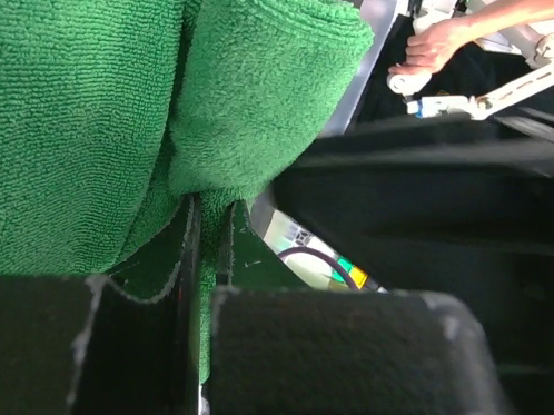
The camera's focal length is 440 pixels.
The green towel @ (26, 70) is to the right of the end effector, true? No
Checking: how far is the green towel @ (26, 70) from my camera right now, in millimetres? 85
